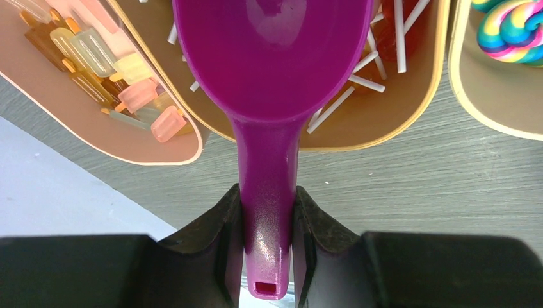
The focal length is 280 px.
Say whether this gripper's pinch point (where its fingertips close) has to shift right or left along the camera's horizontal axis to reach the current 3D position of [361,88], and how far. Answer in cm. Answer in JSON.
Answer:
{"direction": "right", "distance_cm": 4.5}

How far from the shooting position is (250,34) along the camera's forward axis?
93 millimetres

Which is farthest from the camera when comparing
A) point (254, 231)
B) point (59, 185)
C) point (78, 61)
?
point (59, 185)

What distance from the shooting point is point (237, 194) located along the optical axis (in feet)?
0.396

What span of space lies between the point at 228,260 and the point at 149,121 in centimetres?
14.2

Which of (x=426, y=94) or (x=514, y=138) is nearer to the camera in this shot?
(x=426, y=94)

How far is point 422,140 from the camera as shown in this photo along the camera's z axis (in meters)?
0.161

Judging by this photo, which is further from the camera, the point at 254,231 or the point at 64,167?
the point at 64,167

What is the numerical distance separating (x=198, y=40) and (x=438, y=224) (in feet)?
0.762

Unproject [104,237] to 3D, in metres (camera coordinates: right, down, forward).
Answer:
(-0.021, 0.010, 0.034)

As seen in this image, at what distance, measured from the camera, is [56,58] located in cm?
16.2

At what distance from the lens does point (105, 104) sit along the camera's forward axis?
18.6cm

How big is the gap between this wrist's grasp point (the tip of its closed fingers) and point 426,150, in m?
0.100

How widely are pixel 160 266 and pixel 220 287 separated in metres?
0.033

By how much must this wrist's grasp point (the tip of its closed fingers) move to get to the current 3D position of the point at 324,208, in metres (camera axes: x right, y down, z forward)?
(0.052, 0.031, 0.108)

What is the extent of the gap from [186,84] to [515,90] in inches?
5.05

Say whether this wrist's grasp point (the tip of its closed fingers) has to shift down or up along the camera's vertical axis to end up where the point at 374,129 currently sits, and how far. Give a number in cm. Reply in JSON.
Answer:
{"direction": "up", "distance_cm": 2.9}

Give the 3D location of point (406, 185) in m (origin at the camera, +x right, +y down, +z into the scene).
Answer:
(0.098, 0.021, 0.198)

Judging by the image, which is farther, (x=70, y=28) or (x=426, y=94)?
(x=70, y=28)

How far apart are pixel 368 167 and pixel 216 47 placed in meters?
0.140

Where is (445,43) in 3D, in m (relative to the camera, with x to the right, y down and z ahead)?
(0.050, -0.032, 0.079)

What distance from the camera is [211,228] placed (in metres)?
0.085

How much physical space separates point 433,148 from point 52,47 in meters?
0.232

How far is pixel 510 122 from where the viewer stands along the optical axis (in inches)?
3.58

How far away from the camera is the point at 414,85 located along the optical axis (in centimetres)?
9.7

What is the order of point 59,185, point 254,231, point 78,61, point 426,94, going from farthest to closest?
point 59,185
point 78,61
point 254,231
point 426,94

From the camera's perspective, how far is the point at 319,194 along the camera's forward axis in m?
0.240
